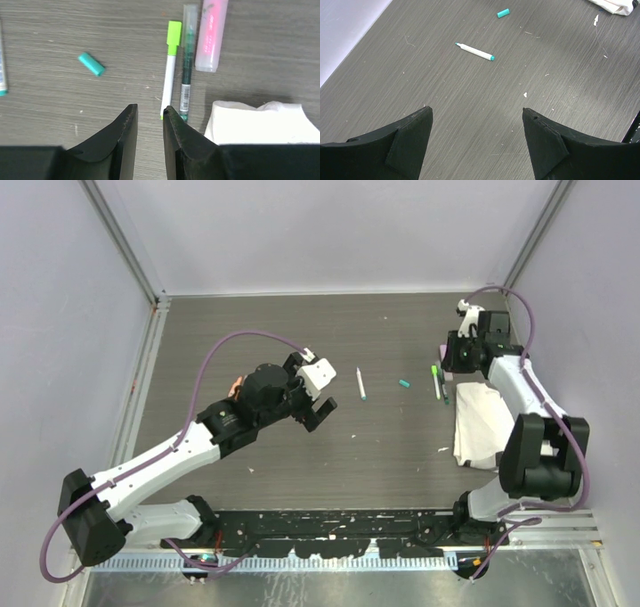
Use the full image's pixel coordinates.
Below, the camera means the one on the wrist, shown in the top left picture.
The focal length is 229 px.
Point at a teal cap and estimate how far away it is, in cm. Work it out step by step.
Location: (91, 64)
Edge pixels: (81, 55), (102, 73)
Apparent span = √((102 − 81)² + (73 − 55)²) = 28 px
Actual span ≈ 3.1 cm
Distance = focal length × actual span / apparent span = 229 × 3.1 / 28 = 25.4 cm
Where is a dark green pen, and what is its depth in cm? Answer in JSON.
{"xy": [186, 66], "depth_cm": 23.9}
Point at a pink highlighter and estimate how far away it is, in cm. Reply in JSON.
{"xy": [214, 16], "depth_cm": 22.0}
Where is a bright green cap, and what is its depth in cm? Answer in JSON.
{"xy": [174, 34], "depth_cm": 23.3}
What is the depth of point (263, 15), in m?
0.228
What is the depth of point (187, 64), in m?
0.239
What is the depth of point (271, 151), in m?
0.033
